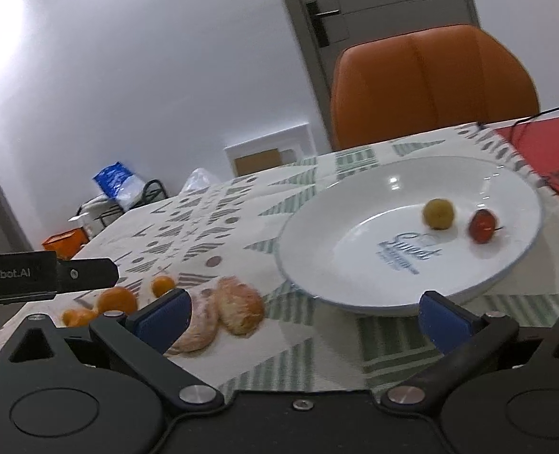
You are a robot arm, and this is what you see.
Of the point at x=394, y=207 and the point at x=228, y=331, the one with the larger depth is the point at x=394, y=207.
A string stretched from the point at x=282, y=74 to the point at x=12, y=183 would measure two hundred twenty-five centimetres.
Looking at the point at x=524, y=416 and the point at x=12, y=183, what sits nearer the lens is the point at x=524, y=416.
Along the camera's viewing axis, the point at x=222, y=165 is one hundred ninety-one centimetres out.
